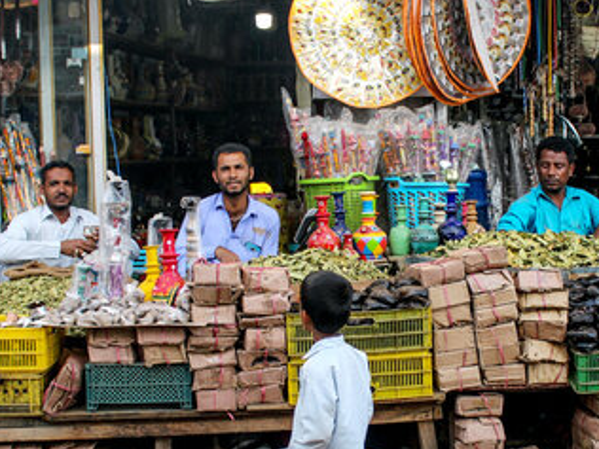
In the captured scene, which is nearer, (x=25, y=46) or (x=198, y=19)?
(x=25, y=46)

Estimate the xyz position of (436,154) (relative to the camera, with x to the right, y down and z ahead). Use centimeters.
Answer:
(90, -46, 642)

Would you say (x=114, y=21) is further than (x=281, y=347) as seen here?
Yes

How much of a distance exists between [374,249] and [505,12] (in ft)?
6.47

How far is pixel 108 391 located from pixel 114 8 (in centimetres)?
401

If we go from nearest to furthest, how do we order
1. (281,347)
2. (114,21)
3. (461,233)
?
(281,347)
(461,233)
(114,21)

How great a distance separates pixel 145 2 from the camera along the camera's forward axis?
27.3 feet

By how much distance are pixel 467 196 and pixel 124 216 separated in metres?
2.62

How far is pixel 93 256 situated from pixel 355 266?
4.58 feet

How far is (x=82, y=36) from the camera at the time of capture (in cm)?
713

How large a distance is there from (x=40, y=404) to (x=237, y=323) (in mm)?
1022

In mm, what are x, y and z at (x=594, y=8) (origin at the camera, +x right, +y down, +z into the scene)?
(2332, -1710, 7696)

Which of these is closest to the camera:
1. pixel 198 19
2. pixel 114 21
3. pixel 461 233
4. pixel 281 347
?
pixel 281 347

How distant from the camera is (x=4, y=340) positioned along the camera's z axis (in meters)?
4.79

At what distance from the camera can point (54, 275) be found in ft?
19.7

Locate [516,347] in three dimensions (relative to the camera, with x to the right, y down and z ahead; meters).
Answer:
(1.09, 0.62, 4.83)

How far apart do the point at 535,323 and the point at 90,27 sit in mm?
3955

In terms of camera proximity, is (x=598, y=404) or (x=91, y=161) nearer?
(x=598, y=404)

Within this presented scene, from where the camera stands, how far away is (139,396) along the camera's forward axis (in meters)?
4.82

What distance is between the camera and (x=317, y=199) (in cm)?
605

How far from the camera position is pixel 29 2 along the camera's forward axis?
691 cm

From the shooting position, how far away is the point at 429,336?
4.81 meters

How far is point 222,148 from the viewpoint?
20.0ft
